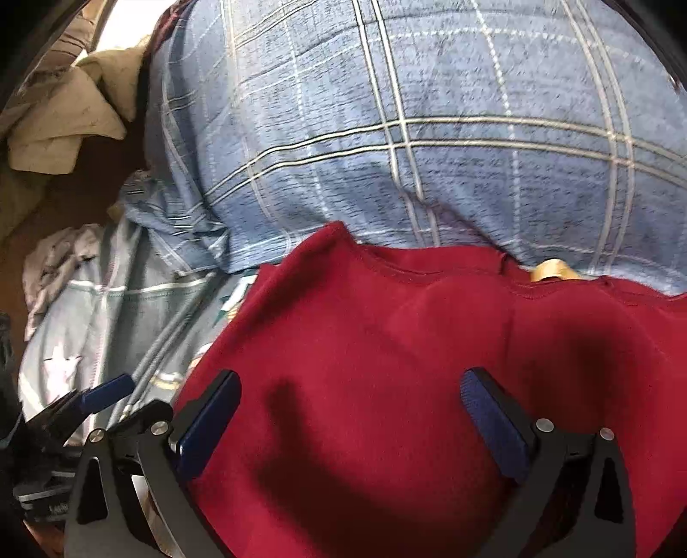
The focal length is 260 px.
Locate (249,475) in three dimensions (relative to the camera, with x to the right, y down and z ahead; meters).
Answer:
(-0.044, 0.081, 0.090)

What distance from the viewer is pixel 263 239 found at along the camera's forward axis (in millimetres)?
290

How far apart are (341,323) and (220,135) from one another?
257mm

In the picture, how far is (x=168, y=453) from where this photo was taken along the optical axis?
52 mm

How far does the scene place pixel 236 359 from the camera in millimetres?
137

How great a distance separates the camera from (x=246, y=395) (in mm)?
122

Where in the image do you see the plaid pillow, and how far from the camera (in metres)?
(408, 128), 0.143 metres

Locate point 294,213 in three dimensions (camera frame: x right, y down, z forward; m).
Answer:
(-0.049, -0.072, 0.228)

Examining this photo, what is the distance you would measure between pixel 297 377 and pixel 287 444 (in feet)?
0.12

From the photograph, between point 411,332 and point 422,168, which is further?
point 422,168

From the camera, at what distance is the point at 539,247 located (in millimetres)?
149

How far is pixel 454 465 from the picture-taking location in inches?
3.09

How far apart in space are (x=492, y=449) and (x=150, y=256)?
0.41 metres

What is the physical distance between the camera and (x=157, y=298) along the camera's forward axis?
10.64 inches

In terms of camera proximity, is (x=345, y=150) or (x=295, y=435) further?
(x=345, y=150)

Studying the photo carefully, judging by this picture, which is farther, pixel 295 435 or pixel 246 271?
pixel 246 271

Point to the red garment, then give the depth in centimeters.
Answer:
(387, 344), 12.4 centimeters

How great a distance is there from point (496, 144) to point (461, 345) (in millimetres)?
120

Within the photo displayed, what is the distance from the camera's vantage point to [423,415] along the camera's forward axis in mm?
96

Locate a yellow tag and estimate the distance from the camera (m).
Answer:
(552,271), 0.138 m
